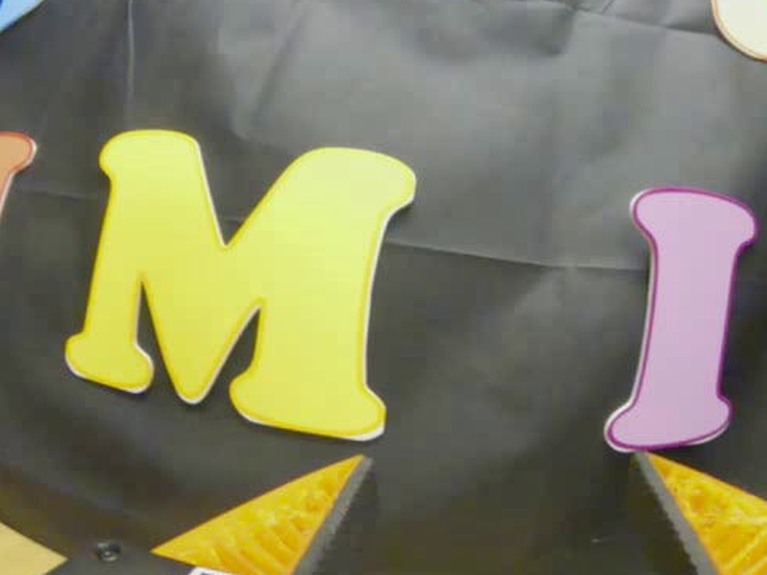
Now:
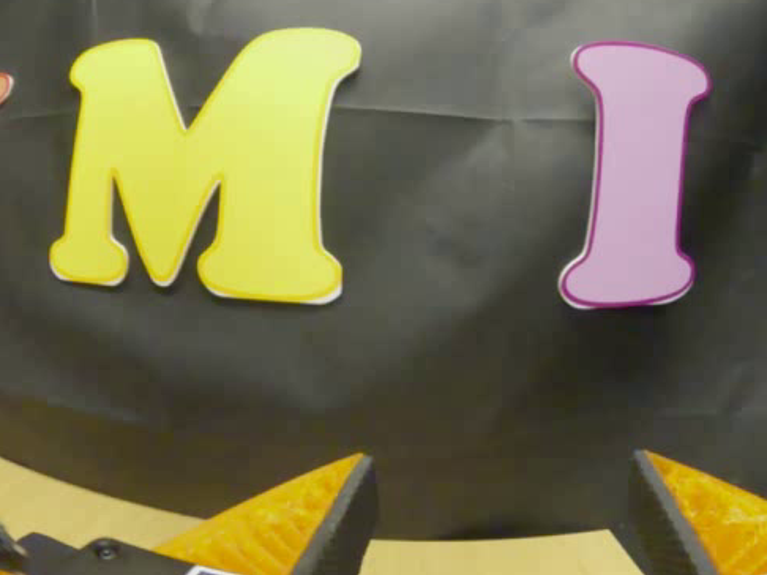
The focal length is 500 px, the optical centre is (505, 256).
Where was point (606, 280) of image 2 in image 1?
[649, 424]
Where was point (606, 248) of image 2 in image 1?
[652, 396]
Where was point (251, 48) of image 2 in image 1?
[299, 164]
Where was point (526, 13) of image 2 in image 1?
[580, 148]
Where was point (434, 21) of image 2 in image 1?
[490, 152]
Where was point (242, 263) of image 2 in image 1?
[279, 393]
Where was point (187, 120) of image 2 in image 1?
[225, 235]
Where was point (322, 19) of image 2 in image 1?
[374, 140]
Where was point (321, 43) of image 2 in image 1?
[374, 169]
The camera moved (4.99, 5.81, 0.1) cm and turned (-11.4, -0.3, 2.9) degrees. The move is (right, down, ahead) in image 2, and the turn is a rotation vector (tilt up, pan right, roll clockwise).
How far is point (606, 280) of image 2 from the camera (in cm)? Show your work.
In image 1: (649, 424)
Lens distortion: too large to triangulate
Depth by eye ≈ 47.1 cm
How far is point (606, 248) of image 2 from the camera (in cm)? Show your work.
In image 1: (652, 396)
Lens distortion: too large to triangulate
Depth by eye ≈ 46.6 cm
